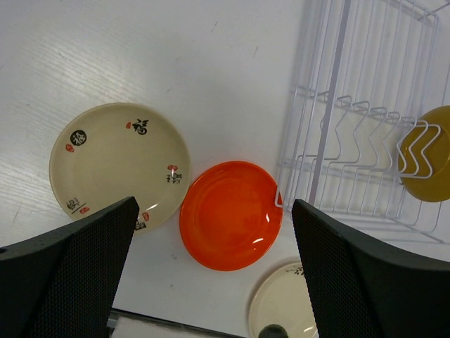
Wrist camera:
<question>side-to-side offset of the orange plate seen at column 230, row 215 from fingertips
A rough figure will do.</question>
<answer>right 14mm</answer>
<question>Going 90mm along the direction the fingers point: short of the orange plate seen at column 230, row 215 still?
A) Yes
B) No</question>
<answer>A</answer>
